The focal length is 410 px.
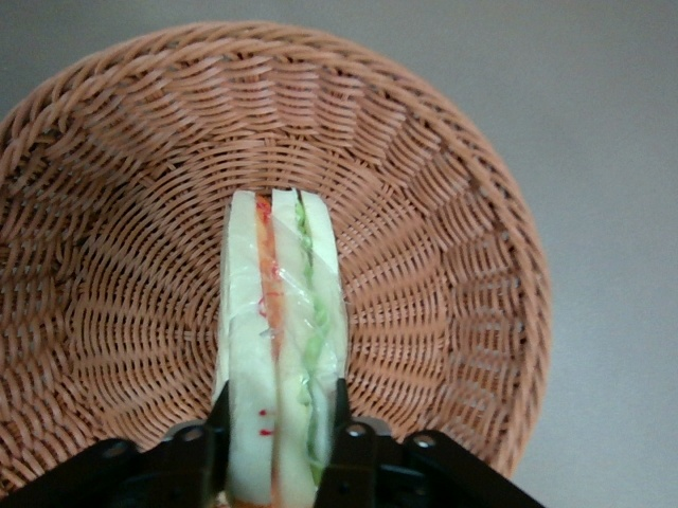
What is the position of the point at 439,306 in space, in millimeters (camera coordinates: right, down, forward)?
(57, 27, 239)

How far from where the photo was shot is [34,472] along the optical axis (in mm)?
206

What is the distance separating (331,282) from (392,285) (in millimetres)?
74

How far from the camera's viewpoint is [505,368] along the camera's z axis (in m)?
0.212

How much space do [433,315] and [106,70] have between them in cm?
20.5

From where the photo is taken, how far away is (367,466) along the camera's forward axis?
9.6cm

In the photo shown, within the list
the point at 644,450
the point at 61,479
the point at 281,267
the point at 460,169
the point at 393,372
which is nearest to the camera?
the point at 61,479

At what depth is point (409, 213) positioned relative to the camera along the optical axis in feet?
0.766

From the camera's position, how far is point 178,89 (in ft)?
0.638

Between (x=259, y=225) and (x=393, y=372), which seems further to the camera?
(x=393, y=372)

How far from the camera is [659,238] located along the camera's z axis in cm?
25.7

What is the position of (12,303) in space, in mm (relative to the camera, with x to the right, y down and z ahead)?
(-165, 22, 204)

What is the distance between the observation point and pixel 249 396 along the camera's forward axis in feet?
0.453

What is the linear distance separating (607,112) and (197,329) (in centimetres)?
27.6

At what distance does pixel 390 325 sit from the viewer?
9.38 inches

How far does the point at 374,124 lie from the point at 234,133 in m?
0.077

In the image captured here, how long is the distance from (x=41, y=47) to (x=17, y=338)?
16.0cm

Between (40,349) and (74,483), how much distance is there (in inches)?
6.25

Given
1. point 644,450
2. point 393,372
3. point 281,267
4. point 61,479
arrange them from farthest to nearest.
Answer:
point 644,450, point 393,372, point 281,267, point 61,479

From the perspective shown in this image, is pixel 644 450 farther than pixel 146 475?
Yes

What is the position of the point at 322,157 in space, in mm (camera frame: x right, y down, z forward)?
(-11, -57, 228)

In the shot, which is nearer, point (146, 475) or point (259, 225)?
point (146, 475)

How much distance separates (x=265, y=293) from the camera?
16.0 centimetres
